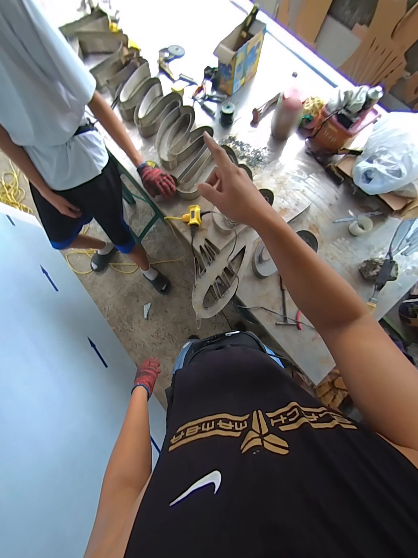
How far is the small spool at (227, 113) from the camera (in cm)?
96.1
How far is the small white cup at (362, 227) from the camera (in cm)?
85.2
